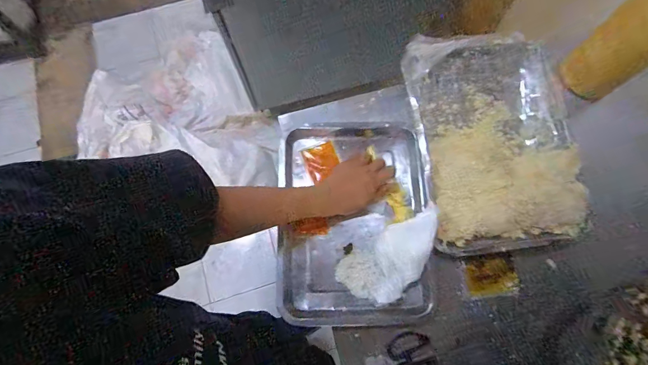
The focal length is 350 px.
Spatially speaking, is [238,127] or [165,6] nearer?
[238,127]

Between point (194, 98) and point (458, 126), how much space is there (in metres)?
1.251

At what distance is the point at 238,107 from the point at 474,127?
112.5 centimetres

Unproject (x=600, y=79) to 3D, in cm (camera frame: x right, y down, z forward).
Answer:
(53.8, -20.1, 68.0)

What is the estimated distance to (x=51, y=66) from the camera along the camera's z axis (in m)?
1.961

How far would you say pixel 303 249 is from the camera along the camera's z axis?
61.6 cm

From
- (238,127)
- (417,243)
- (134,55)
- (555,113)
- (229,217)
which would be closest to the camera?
(229,217)

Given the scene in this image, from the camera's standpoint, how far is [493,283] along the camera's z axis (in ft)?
1.964

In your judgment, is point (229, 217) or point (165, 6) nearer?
point (229, 217)

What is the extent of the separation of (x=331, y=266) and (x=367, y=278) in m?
0.067

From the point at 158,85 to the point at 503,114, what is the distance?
146.0 cm

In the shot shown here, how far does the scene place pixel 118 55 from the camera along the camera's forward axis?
1.731m

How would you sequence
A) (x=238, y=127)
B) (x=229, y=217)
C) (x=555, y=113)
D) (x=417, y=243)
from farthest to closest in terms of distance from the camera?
(x=238, y=127), (x=555, y=113), (x=417, y=243), (x=229, y=217)

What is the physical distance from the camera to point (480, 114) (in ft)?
2.156

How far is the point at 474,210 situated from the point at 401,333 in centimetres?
23.6

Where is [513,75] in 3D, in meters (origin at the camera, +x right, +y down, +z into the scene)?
(0.362, -0.204, 0.666)

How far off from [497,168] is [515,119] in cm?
11.7

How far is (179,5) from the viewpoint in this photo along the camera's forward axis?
1.720m

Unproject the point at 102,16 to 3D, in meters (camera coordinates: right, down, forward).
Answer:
(-1.239, -0.929, 1.958)

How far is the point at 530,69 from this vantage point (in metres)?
0.669

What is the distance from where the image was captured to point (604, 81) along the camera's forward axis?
67.8cm

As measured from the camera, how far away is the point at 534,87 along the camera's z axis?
2.174 ft

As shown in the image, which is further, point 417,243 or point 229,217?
point 417,243
